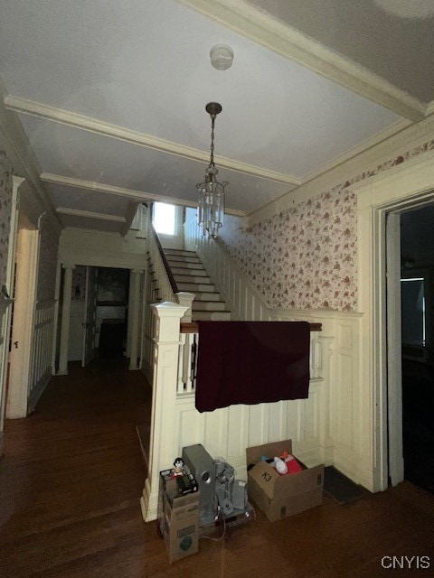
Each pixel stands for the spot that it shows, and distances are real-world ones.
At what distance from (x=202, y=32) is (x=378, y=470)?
2.98m

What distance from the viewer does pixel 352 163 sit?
7.56 ft

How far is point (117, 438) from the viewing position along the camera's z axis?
268 centimetres

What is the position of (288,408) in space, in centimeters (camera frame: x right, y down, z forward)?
(60, 100, 225)

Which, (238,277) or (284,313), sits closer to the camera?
(284,313)

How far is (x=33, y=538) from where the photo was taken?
153 cm

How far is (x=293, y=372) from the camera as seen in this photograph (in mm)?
2184

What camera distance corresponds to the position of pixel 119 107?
1789 millimetres

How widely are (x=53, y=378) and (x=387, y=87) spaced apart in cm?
555

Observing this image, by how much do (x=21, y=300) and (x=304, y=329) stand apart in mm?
3142

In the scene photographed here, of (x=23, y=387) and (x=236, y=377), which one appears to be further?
(x=23, y=387)

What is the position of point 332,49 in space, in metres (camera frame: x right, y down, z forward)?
(0.58, -1.21, 1.36)

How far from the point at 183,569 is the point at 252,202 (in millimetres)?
3366

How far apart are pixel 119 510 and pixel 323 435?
5.50 ft

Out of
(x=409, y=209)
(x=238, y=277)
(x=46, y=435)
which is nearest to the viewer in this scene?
(x=409, y=209)

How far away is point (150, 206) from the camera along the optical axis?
18.8 feet

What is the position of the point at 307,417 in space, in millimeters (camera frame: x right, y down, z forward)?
(781, 1107, 2322)

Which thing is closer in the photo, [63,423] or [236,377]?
[236,377]

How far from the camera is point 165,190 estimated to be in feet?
10.4

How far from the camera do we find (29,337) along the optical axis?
3176 mm

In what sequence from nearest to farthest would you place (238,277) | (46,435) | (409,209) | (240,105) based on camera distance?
(240,105) → (409,209) → (46,435) → (238,277)

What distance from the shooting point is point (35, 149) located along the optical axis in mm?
2330

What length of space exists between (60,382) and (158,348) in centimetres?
364
